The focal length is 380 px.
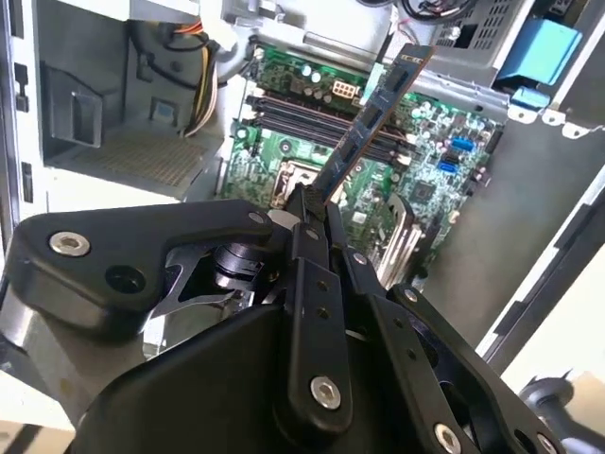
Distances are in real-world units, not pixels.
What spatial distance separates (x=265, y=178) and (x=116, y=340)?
31.9cm

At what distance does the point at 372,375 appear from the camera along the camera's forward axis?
0.264 feet

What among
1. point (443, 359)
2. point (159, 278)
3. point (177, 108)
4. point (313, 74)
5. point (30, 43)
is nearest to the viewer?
point (159, 278)

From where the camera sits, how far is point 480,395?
0.281ft

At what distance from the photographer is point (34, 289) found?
0.06 meters

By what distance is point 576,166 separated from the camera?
0.26 m

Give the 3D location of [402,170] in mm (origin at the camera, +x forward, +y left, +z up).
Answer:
(372, -100, 55)

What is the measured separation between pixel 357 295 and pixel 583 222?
7.92 inches

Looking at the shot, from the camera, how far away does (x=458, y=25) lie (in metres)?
0.28

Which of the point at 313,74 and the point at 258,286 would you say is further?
the point at 313,74

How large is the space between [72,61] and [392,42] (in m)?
0.26

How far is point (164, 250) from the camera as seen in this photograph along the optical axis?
0.08 meters

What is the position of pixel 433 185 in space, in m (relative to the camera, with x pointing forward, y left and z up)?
(0.379, -0.134, 0.041)

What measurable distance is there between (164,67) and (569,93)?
1.028ft

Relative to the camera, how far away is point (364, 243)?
0.40 meters

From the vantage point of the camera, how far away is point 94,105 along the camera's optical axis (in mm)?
210

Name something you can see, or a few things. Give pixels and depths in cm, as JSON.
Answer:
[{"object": "green board", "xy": [425, 181], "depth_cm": 37.7}, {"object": "ram", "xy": [373, 113], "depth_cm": 15.2}]

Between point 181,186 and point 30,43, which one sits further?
point 181,186
